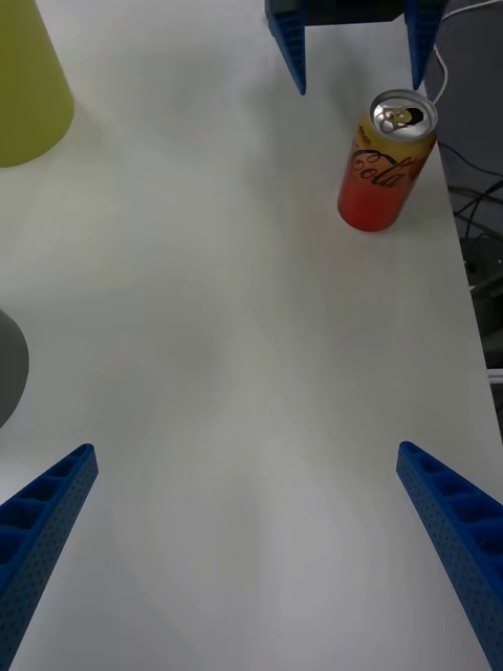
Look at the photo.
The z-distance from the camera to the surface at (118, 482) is 35.3 cm.
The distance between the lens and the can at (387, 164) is 32.3 cm.
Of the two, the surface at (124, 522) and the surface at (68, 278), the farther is the surface at (68, 278).
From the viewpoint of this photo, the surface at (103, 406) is 37.3 cm away.
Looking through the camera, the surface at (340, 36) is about 50.1 cm away.
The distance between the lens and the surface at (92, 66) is 50.9 cm.
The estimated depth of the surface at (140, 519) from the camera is 34.1 cm.
